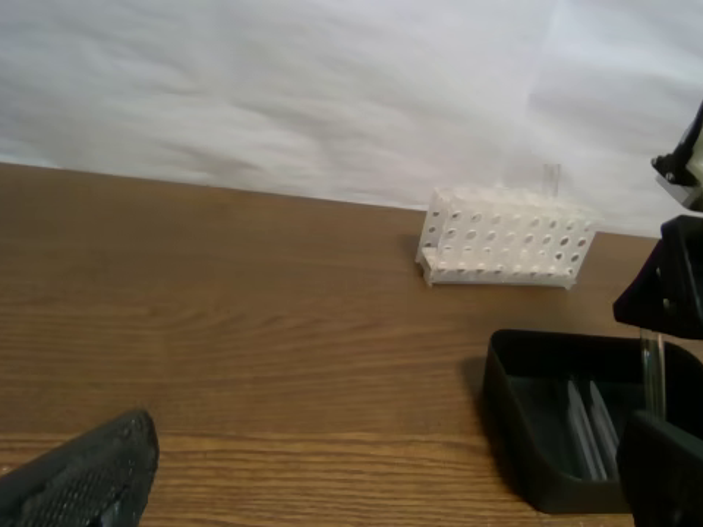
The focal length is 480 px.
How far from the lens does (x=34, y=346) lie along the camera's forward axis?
34.9 centimetres

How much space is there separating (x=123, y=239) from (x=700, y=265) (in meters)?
0.483

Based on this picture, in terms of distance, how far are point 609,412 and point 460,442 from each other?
0.445 feet

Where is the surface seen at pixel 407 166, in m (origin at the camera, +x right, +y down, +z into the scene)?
(0.075, -0.128, 0.621)

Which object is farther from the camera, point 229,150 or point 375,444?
point 229,150

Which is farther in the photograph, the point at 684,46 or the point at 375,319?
the point at 684,46

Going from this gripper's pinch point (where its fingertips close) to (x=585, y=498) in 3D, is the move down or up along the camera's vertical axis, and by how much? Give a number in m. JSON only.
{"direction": "down", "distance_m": 0.105}

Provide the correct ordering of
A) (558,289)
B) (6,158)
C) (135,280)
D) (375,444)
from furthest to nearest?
(6,158) > (558,289) > (135,280) > (375,444)

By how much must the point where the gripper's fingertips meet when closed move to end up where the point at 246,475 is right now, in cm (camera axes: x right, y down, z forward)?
(-6.8, 9.0, 18.9)

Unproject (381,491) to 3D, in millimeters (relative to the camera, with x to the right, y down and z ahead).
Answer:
(19, 138, 286)

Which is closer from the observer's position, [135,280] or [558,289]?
[135,280]

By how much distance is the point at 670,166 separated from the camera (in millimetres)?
303

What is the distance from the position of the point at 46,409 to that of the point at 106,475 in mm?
268

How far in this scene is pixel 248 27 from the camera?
1.720 feet

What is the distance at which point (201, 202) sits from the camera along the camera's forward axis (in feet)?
1.913

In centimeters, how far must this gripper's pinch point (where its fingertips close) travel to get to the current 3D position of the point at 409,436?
24.4

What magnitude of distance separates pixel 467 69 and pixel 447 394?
0.397 meters

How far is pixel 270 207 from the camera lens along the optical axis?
23.65 inches

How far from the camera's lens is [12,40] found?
0.515 metres

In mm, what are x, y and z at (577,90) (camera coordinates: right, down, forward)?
(289, -222, 585)

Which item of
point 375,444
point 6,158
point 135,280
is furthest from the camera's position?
point 6,158

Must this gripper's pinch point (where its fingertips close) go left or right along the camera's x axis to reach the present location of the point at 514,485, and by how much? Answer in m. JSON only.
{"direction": "right", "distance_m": 0.100}

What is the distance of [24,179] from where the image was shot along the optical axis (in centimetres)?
56.5

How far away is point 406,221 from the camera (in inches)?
24.53

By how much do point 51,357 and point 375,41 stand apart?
44.4 centimetres

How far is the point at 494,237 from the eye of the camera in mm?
484

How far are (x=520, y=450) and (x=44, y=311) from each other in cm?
36.6
